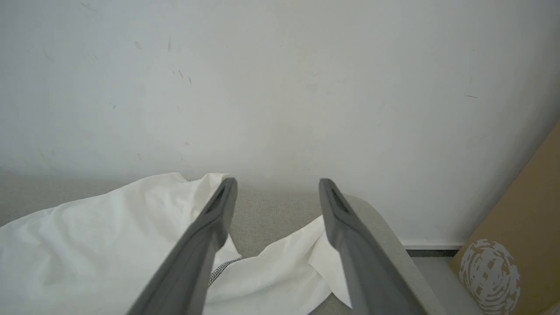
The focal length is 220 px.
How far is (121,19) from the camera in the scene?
393 mm

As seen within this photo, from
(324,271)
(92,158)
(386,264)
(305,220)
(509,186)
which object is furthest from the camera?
(509,186)

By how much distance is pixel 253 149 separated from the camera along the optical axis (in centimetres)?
54.0

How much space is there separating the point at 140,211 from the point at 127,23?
353 millimetres

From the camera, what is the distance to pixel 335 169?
577 millimetres

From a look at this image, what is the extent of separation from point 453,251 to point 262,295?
2.792 feet

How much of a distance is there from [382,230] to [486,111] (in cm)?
41.2

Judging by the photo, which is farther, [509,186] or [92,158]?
[509,186]

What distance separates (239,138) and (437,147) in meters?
0.511

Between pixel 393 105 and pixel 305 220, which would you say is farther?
pixel 393 105

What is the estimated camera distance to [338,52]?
0.432m

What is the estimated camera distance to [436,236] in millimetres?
739

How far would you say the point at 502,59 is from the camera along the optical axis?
1.461 feet

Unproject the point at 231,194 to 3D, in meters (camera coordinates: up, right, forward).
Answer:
(-0.017, -0.021, 0.098)

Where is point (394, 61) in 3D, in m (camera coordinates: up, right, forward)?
(0.201, 0.243, 0.442)

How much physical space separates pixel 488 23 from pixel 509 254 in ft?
1.969

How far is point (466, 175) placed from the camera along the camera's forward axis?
1.984 ft

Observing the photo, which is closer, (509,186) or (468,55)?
(468,55)

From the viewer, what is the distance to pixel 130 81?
1.478 ft

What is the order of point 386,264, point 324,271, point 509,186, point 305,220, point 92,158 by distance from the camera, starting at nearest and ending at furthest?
1. point 386,264
2. point 324,271
3. point 305,220
4. point 92,158
5. point 509,186

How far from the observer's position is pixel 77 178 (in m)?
0.571

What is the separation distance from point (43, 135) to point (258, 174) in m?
0.542

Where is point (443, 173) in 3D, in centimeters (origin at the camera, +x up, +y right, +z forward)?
(-4.6, 46.7, 59.7)
